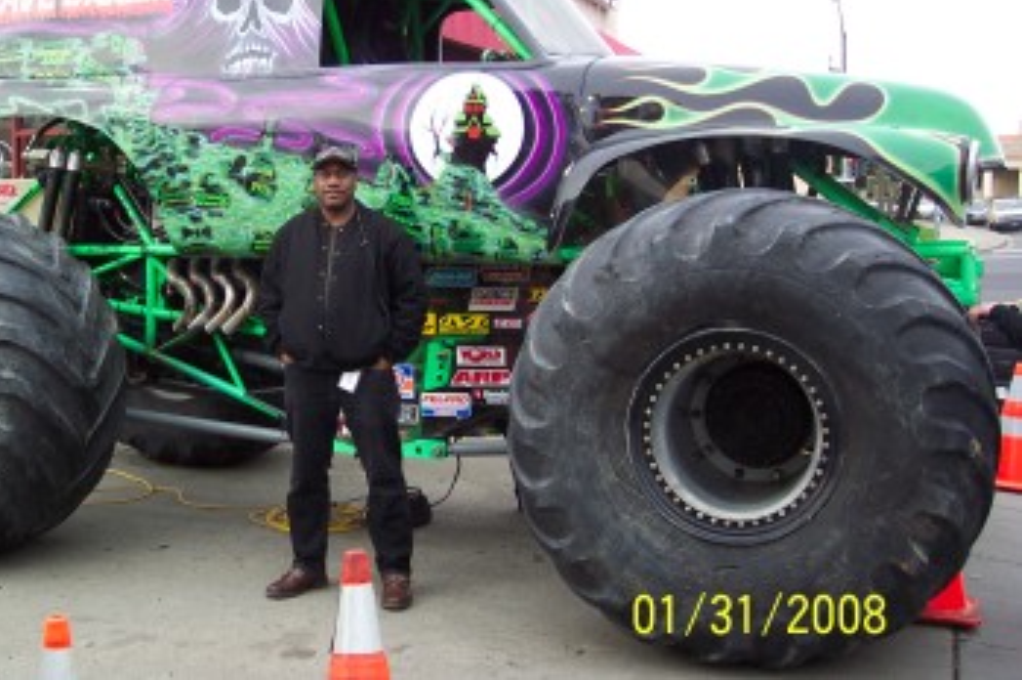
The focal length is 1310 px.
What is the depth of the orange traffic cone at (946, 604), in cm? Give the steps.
Edge pixels: (919, 619), (981, 619)
True size ≈ 22.5 cm
Apparent size = 981 − 919 = 62 px
Distance from the camera = focal length × true size / apparent size = 1310 × 22.5 / 62 = 475.4 cm
